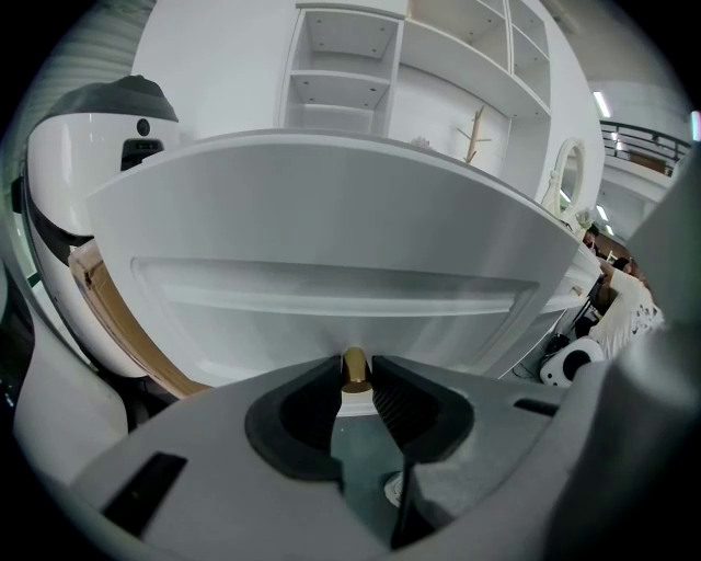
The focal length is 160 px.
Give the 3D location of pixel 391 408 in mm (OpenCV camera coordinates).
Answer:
(21, 72, 78)

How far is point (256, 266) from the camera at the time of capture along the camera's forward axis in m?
0.081

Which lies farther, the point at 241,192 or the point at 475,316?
the point at 475,316

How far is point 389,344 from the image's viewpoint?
0.362 ft

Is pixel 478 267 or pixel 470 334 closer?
pixel 478 267

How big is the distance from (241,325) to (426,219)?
130mm

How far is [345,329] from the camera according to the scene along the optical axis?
10.3cm

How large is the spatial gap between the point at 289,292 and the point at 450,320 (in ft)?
0.355

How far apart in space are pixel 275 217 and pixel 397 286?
73 millimetres

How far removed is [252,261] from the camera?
0.258 feet

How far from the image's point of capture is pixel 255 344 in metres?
0.107

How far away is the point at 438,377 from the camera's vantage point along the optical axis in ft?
0.193

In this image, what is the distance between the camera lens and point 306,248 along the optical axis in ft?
0.254

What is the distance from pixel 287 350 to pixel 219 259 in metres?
0.075

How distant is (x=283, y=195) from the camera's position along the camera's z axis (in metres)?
0.063

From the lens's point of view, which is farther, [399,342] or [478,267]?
[399,342]

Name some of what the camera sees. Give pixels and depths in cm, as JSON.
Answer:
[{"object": "white desk drawer", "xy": [328, 247], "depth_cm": 7.8}, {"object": "small brass knob", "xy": [354, 367], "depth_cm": 9.7}]

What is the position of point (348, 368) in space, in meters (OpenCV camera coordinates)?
(-0.003, 0.057, 0.097)
